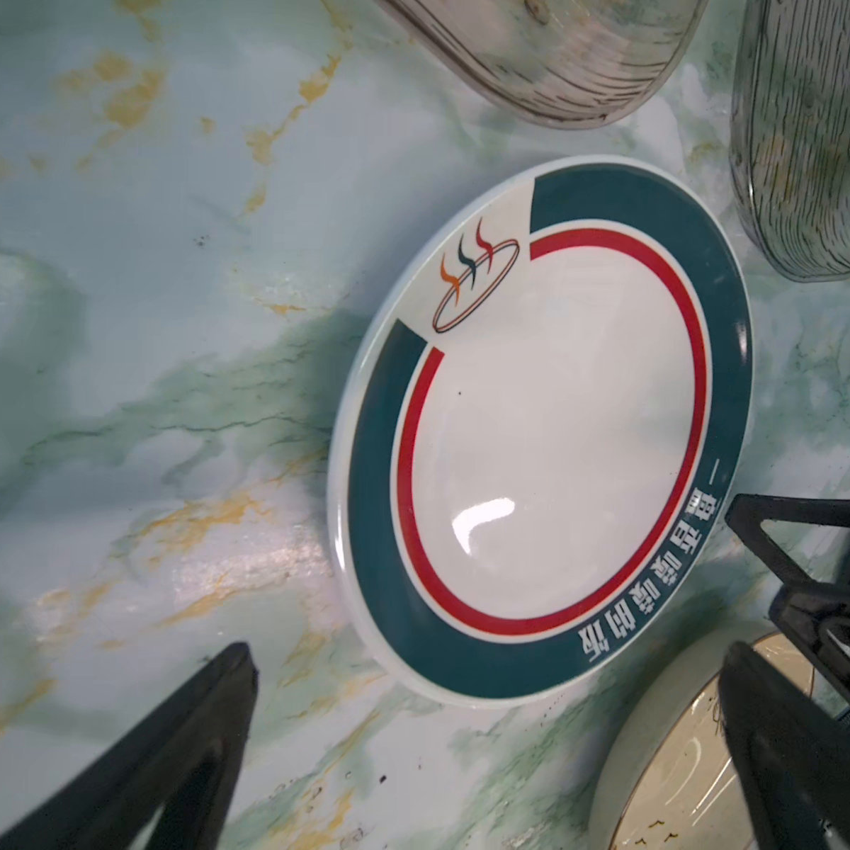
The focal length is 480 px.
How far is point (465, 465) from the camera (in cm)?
16.2
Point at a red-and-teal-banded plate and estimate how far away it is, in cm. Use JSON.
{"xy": [542, 417], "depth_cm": 17.4}
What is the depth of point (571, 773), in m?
0.243
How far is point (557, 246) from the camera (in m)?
0.156
